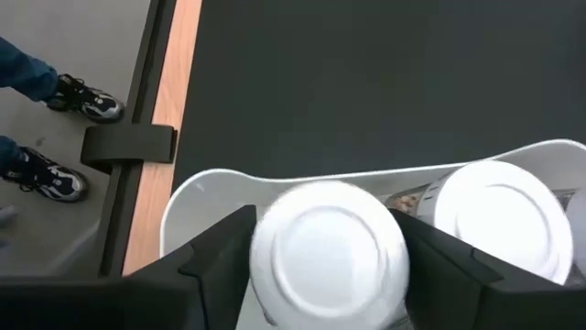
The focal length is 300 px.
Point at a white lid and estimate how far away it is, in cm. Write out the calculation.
Pixel: (330, 259)
Edge pixels: (251, 254), (407, 256)
Size in pixels = √((407 - 251)² + (256 - 254)²) = 156 px
Actual size ≈ 4.4 cm
Depth = focal length · actual size / size in pixels = 300 · 4.4 / 156 = 8.5 cm
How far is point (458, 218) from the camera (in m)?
0.100
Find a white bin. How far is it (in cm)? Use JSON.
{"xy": [218, 191], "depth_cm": 14.2}
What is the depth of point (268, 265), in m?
0.080
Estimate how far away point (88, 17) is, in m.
1.149
